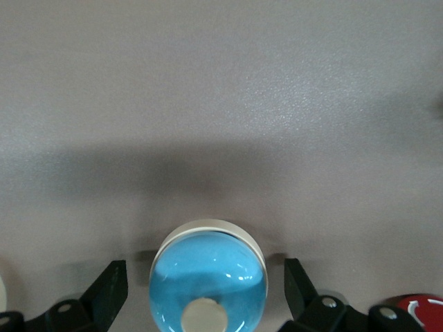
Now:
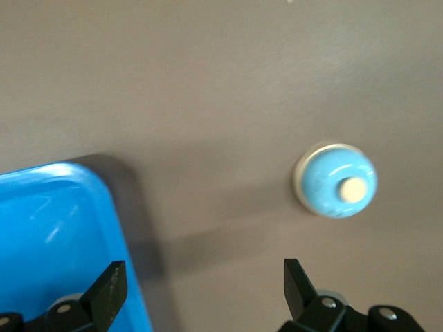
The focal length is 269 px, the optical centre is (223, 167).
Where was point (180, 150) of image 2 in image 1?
out of view
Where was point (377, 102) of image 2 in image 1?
[21, 192]
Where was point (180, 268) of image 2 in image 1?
out of view
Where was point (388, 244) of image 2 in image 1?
out of view
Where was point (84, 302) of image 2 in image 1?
on the gripper
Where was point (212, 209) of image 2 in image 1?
out of view
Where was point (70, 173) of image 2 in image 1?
out of view
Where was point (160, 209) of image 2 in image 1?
out of view
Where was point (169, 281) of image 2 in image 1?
out of view
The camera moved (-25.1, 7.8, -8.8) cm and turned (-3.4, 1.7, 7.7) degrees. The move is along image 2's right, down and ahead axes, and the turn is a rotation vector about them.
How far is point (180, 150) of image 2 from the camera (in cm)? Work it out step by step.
In image 1: out of view, so can't triangulate
Estimated depth ~ 23.5 cm
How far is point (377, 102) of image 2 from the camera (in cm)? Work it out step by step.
In image 1: (21, 192)
Lens distortion: small
Corrected for the turn = (21, 192) rotated by (3.4, -1.7, -7.7) degrees = (14, 204)
Parallax in x = 14 - 377 = -363 px
Pixels from centre = 14 - 223 = -209 px
Depth = (focal length * move right - pixels from centre * move ahead) / parallax = (269 * (-25.1) - (-209) * (-8.8)) / (-363) = (-6751.9 - 1839.2) / (-363) = -8591.1 / (-363) = 23.7 cm
